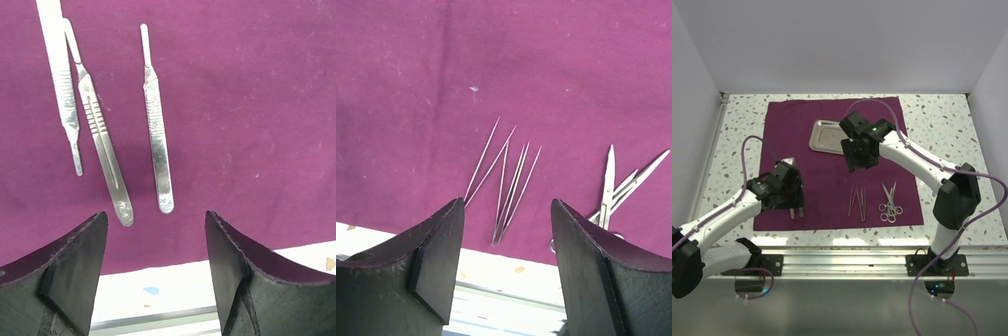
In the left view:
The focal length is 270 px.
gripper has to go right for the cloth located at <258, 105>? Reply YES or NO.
YES
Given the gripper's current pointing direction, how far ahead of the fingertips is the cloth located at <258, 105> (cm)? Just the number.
7.5
